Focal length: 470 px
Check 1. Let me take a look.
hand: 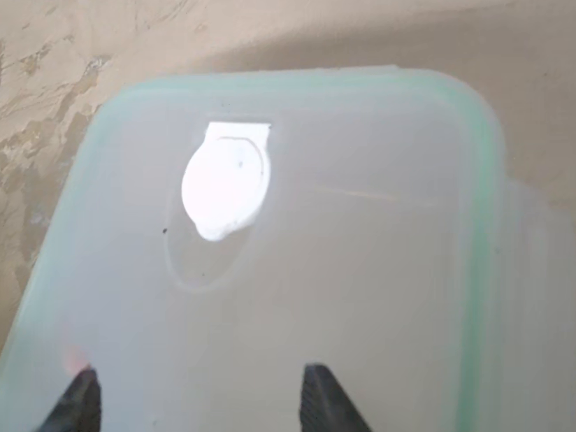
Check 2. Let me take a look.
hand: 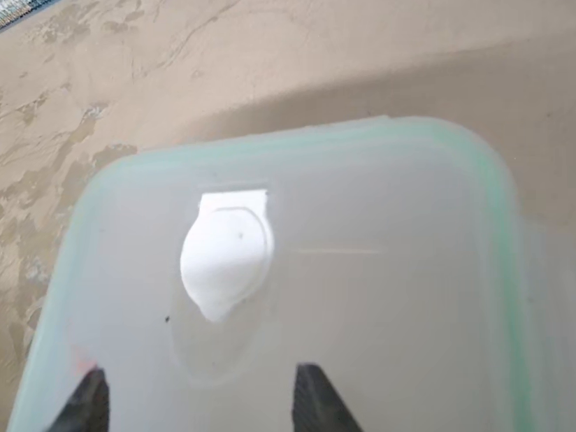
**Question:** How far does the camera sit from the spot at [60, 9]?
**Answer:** 37.4 cm

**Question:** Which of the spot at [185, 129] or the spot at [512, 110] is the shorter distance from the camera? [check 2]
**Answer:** the spot at [512, 110]

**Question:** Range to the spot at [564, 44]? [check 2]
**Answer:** 19.6 cm

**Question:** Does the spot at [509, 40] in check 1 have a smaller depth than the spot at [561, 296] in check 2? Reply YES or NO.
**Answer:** NO

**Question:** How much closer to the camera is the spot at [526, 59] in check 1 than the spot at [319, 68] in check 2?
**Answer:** 4.3 cm

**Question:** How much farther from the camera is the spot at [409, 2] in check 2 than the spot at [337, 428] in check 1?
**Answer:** 14.4 cm

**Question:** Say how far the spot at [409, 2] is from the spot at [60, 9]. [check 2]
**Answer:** 30.8 cm

